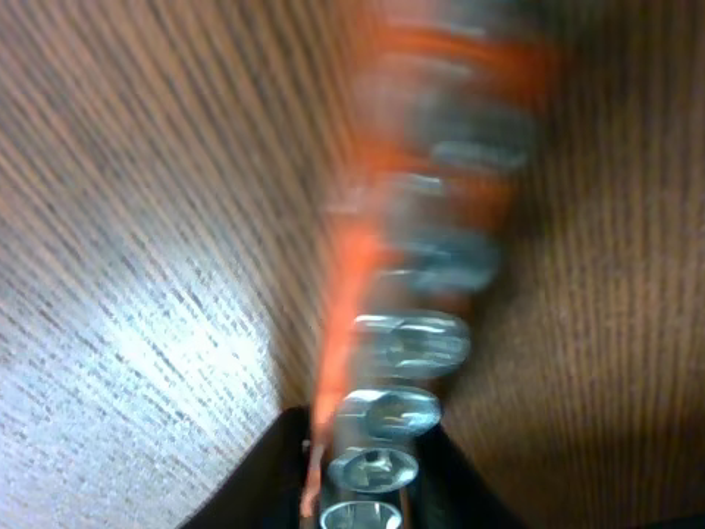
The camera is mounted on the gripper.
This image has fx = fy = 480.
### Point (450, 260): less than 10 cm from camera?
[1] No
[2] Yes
2

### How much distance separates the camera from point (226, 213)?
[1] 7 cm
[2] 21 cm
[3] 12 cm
1

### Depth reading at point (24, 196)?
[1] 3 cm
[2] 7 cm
2

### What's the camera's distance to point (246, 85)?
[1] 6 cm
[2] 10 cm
1

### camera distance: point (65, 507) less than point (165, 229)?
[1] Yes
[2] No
2

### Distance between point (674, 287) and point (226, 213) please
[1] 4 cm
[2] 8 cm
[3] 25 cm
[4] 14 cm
2

